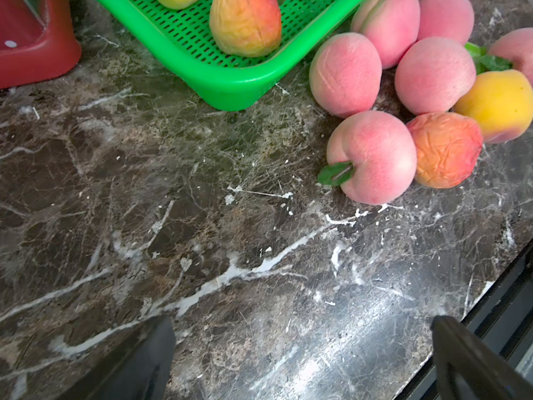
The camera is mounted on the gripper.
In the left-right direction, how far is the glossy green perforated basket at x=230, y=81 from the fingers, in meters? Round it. Around 0.05 meters left.
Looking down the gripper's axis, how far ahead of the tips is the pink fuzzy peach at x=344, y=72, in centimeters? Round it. 20 centimeters along the approach axis.
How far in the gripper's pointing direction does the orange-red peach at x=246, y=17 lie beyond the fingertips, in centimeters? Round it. Approximately 22 centimeters.
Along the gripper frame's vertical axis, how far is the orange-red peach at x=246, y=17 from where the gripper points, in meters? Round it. Go 0.10 meters up.
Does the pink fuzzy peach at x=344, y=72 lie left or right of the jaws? The answer is right.
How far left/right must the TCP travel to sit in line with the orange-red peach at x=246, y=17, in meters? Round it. Looks like 0.05 meters left.
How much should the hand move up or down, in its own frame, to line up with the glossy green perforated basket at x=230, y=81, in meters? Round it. Move 0.06 meters up.
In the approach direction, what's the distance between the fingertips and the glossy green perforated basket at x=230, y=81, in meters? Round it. Roughly 0.13 meters ahead of the tips.
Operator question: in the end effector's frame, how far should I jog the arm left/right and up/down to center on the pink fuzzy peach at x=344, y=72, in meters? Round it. Go 0.04 meters right and 0.05 meters up.
